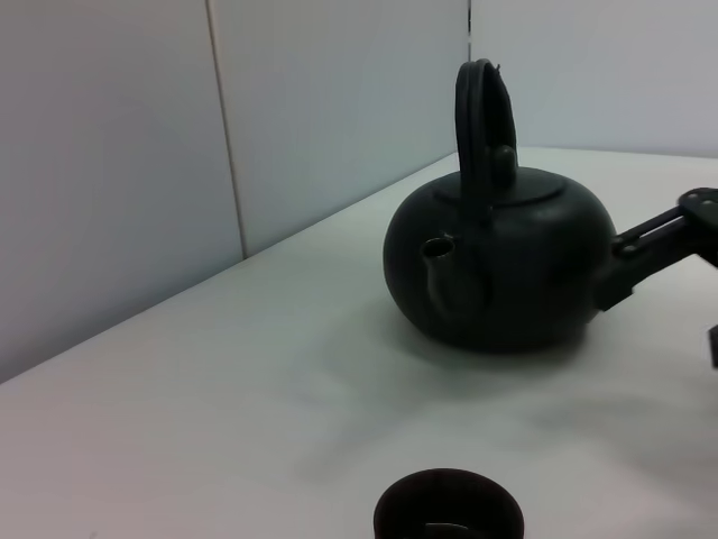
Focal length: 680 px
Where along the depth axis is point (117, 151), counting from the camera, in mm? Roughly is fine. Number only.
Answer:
449
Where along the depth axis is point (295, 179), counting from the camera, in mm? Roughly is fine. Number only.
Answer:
592
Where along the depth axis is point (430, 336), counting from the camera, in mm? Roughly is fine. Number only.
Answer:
403
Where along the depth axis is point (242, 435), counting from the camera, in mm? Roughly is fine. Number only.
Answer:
339
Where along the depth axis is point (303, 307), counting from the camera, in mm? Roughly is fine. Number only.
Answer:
467
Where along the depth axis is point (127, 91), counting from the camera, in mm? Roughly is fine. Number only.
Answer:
446
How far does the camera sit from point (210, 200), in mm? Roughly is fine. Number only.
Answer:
521
